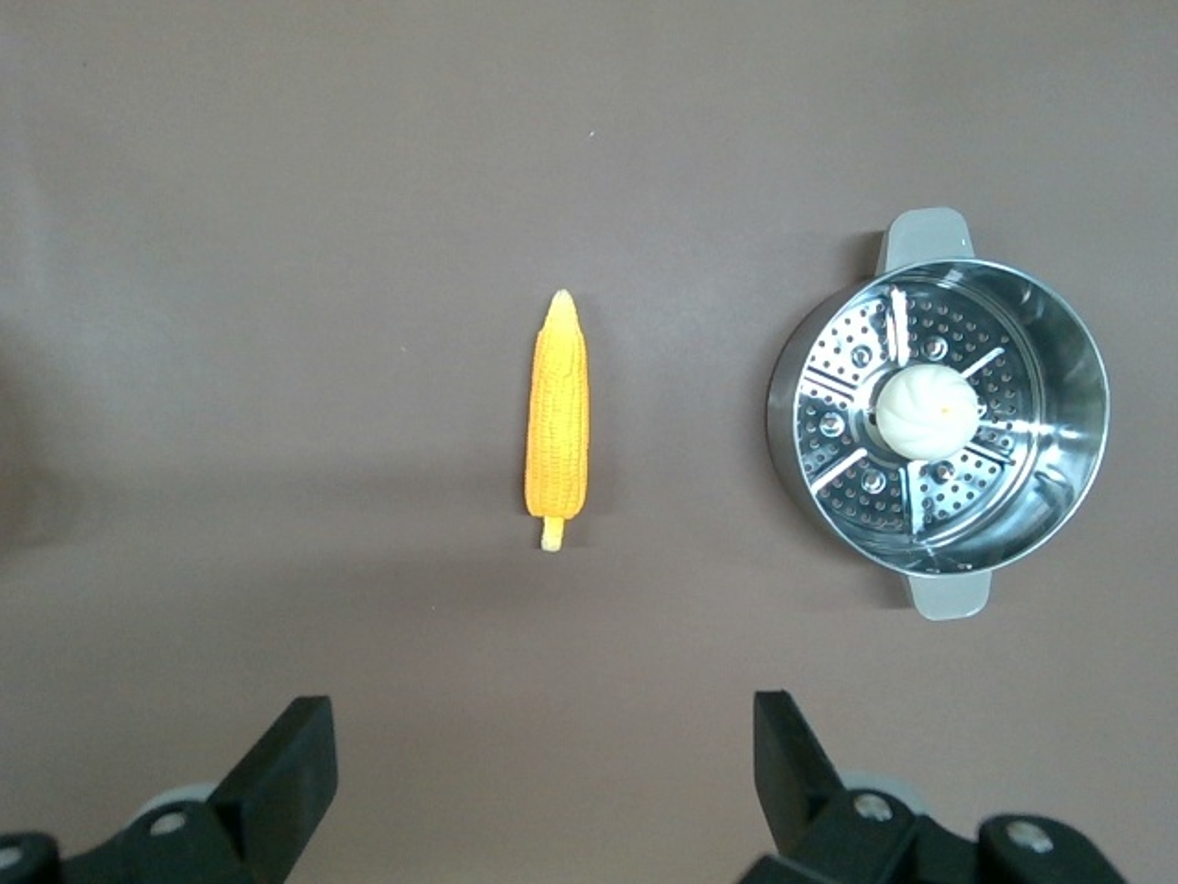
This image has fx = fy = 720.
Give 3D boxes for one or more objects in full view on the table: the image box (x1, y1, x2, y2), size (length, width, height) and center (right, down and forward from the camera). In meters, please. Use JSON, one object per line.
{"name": "silver metal pot", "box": [768, 208, 1110, 619], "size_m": [0.256, 0.241, 0.073], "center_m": [0.274, -0.019, 0.558]}

